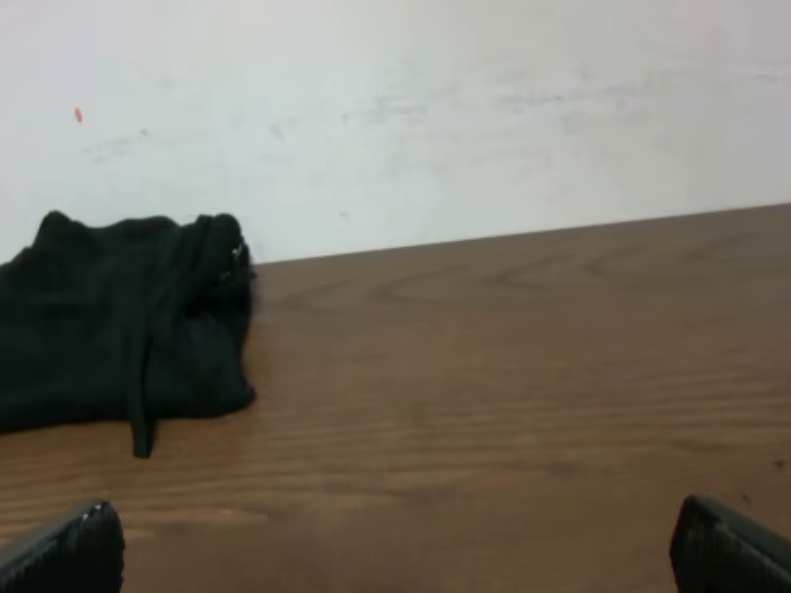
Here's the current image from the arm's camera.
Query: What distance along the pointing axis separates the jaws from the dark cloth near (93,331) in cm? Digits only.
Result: 29.4
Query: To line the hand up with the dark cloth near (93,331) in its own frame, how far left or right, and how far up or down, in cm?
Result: left 20.8, down 11.4
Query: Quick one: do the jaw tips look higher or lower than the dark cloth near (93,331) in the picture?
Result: lower
